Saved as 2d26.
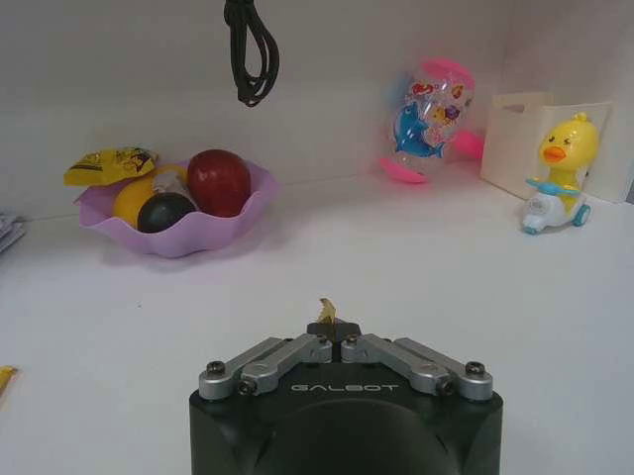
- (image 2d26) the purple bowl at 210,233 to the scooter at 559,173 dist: 37 cm
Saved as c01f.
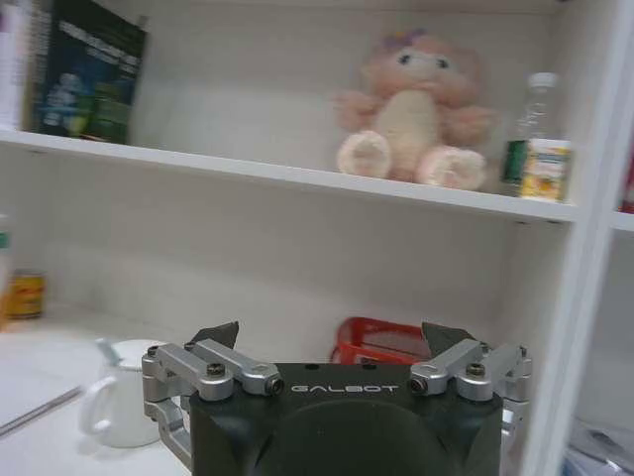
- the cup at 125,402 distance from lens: 43 cm
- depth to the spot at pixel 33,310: 74 cm
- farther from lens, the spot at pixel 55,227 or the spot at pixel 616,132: the spot at pixel 55,227
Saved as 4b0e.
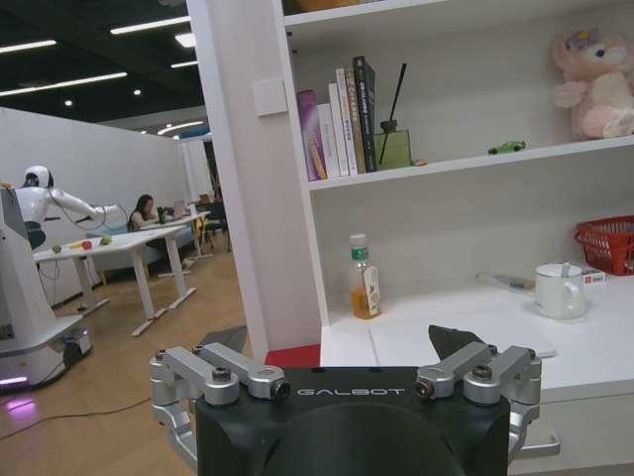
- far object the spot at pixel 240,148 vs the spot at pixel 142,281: the spot at pixel 142,281
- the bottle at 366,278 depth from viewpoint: 92 cm
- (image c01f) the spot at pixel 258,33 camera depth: 75 cm
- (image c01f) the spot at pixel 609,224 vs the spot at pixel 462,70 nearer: the spot at pixel 609,224
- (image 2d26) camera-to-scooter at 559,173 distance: 41 cm
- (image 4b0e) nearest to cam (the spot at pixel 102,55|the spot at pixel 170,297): the spot at pixel 170,297
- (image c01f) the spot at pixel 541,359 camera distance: 45 cm
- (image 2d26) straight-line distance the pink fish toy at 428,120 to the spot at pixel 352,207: 16 cm
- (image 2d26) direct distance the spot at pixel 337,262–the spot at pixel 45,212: 40 cm
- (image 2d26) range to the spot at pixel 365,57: 55 cm
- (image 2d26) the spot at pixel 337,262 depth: 39 cm
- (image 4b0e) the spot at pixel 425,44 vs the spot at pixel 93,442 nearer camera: the spot at pixel 425,44
